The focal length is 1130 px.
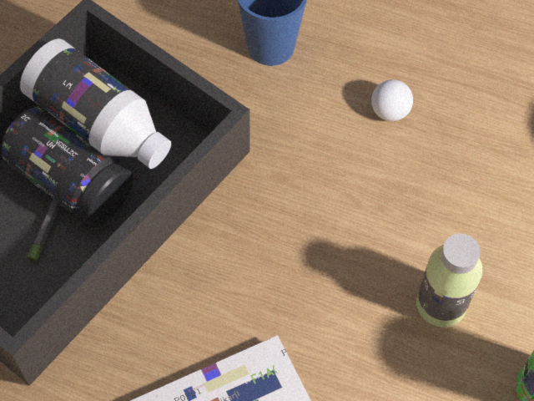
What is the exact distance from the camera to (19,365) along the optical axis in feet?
3.034

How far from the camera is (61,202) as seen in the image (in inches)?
39.77

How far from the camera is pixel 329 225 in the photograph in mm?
1043

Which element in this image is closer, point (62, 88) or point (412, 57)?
point (62, 88)

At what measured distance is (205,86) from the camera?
102.4 cm

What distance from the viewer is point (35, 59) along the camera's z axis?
0.992 metres

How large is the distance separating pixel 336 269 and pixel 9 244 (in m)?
0.299

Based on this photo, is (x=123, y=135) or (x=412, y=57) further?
(x=412, y=57)

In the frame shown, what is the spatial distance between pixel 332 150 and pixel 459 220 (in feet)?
0.451

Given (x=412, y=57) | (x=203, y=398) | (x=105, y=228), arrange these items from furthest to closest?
(x=412, y=57) > (x=105, y=228) > (x=203, y=398)

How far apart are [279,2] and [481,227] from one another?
11.69 inches

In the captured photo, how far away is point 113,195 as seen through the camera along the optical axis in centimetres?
101.2

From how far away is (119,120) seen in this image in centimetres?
97.3

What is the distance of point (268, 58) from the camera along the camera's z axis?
3.649 feet

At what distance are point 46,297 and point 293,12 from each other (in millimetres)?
344

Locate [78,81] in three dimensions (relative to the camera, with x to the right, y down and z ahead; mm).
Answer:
(-165, -104, 983)

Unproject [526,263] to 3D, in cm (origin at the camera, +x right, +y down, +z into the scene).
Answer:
(23.7, 5.7, 102.7)
